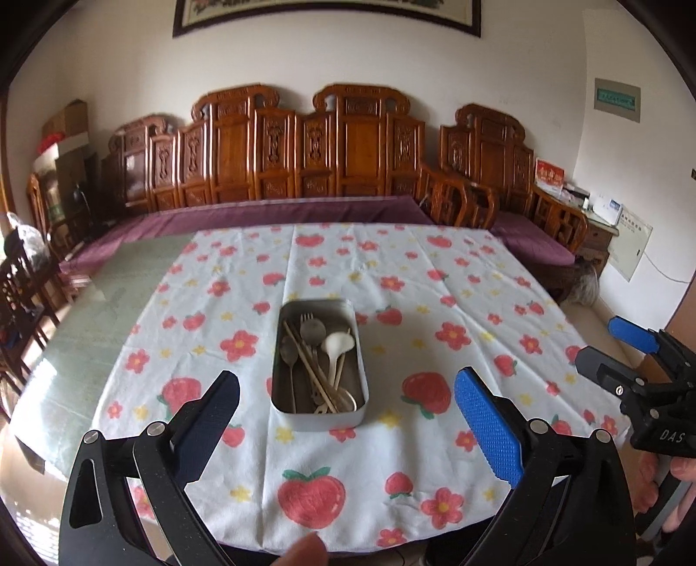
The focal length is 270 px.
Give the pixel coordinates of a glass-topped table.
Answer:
(108, 288)

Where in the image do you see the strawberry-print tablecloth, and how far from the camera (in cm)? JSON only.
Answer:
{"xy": [413, 305], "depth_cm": 52.7}

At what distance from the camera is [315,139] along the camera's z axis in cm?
122.7

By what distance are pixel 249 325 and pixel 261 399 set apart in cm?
15.8

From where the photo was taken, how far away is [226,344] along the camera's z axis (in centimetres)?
42.7

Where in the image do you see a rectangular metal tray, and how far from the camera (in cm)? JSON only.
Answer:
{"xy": [318, 419], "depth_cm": 29.5}

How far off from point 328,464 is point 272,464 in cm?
7.0

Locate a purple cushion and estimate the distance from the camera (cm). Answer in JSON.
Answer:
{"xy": [304, 213], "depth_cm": 115.5}

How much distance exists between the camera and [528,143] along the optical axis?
126.5cm

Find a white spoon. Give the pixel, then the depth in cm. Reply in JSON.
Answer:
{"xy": [337, 346], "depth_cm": 40.0}

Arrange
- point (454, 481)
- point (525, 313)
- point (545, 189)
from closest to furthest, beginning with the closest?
1. point (454, 481)
2. point (525, 313)
3. point (545, 189)

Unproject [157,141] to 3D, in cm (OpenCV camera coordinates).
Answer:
(-114.2, -92.5, 109.7)

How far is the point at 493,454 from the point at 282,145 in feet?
4.865

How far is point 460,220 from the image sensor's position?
0.933 metres

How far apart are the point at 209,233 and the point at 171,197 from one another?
2.839 feet

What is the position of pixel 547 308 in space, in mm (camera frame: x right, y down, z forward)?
(498, 32, 533)

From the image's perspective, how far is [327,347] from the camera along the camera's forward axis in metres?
0.403

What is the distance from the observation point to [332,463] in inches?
11.26

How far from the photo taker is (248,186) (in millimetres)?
1298

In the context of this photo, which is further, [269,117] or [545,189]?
[545,189]

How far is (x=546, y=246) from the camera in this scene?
1.031 meters

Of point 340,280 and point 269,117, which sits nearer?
point 340,280
